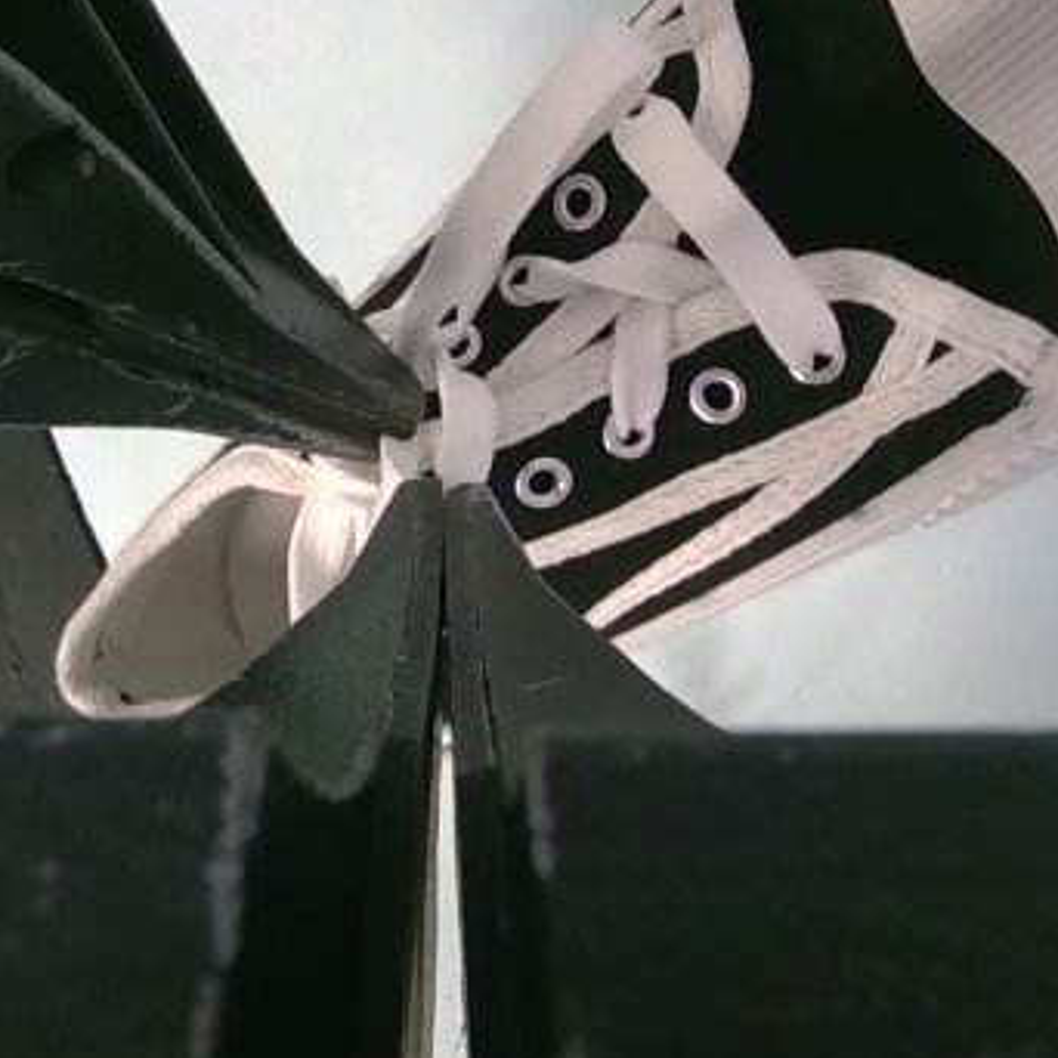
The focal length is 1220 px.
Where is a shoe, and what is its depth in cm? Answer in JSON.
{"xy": [976, 128], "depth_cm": 16.6}
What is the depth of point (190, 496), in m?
0.222
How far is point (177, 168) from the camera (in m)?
0.144
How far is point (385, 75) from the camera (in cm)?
28.3
